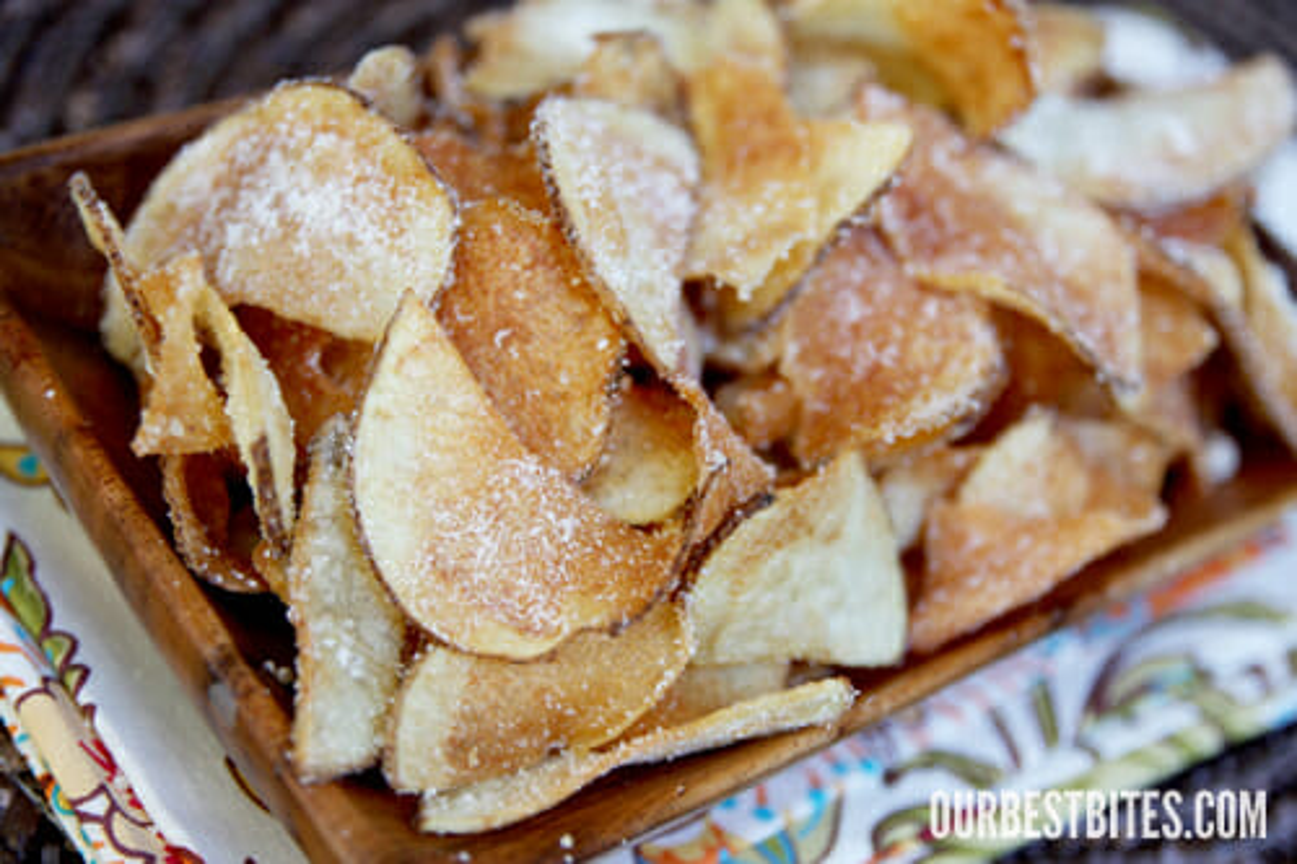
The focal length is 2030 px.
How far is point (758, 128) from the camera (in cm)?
34.0
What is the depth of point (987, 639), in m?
0.330
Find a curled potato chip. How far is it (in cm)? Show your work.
Position in the image: (631, 751)
Opposite edges: (418, 823), (849, 688)
Size in pixels = sqrt((849 - 418)^2 + (823 - 688)^2) = 452 px
Actual size: about 6.2 cm
Depth = focal length * actual size / size in pixels = 2030 * 6.2 / 452 = 27.8 cm
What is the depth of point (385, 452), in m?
0.275
